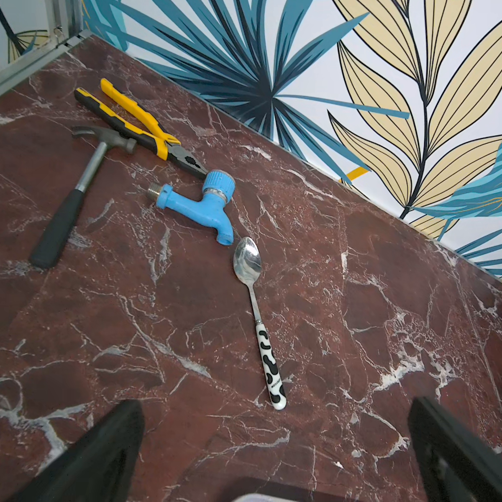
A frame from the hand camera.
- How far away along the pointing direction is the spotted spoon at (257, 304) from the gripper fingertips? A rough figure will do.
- about 21 centimeters
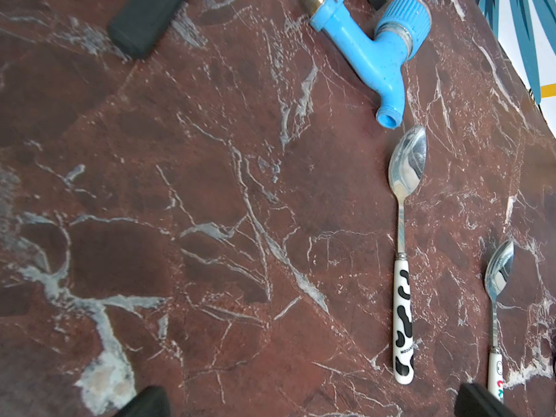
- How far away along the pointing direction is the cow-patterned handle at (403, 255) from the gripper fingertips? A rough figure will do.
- about 14 centimeters
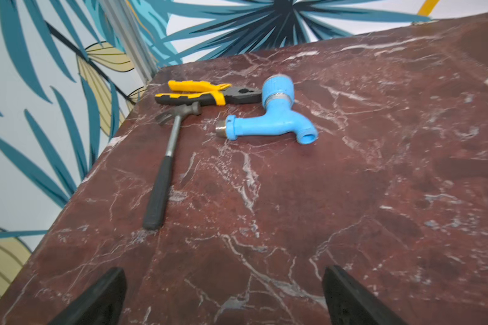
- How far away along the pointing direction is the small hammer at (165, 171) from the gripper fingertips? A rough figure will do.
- about 14 centimeters
